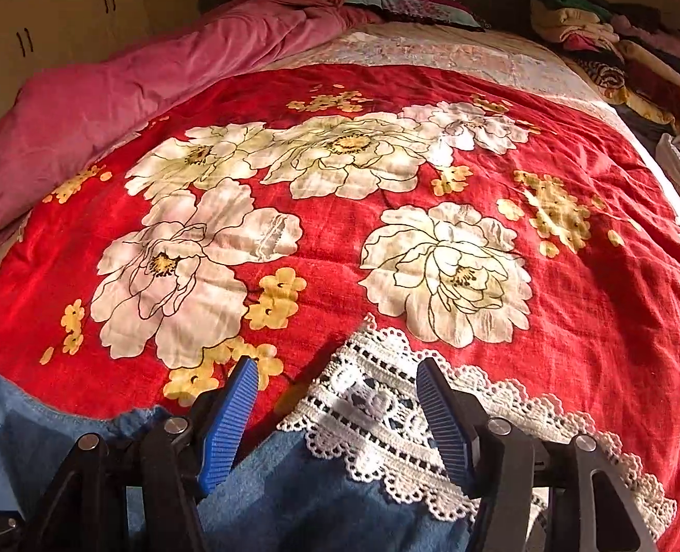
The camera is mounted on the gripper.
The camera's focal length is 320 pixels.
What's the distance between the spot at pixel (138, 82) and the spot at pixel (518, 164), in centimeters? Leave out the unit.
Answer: 57.7
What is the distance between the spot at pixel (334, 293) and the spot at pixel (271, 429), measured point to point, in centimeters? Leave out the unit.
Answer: 8.1
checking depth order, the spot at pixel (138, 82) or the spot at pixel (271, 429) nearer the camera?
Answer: spot at pixel (271, 429)
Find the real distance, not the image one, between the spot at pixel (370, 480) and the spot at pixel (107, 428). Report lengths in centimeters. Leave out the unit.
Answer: 13.7
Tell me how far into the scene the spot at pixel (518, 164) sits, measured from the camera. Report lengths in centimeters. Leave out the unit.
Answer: 25.2
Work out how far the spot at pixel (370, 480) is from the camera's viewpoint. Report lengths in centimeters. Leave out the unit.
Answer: 10.6
